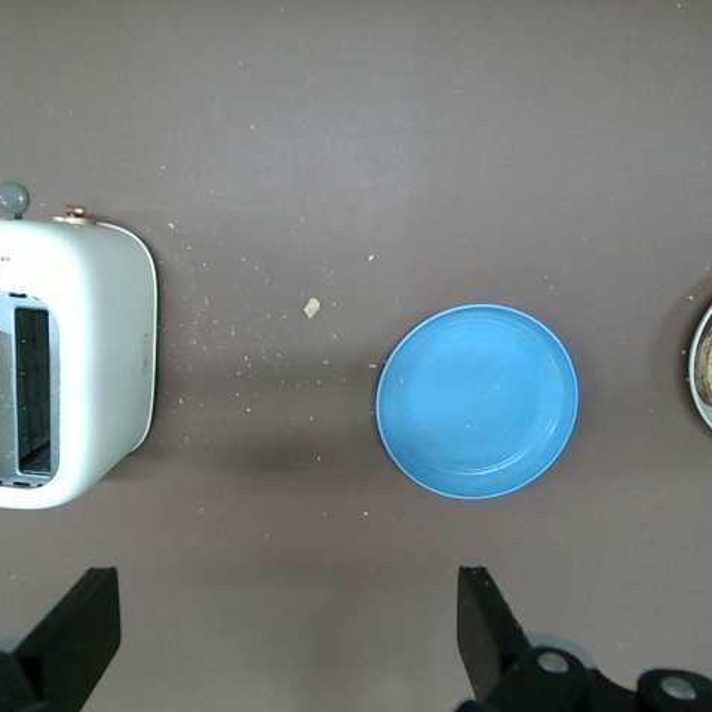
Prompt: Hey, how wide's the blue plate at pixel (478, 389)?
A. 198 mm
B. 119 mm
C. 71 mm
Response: A. 198 mm

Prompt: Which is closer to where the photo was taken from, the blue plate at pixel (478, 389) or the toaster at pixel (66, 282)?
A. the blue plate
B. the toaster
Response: B. the toaster

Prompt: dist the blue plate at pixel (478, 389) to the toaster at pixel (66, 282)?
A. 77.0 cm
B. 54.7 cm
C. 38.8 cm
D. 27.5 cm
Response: C. 38.8 cm

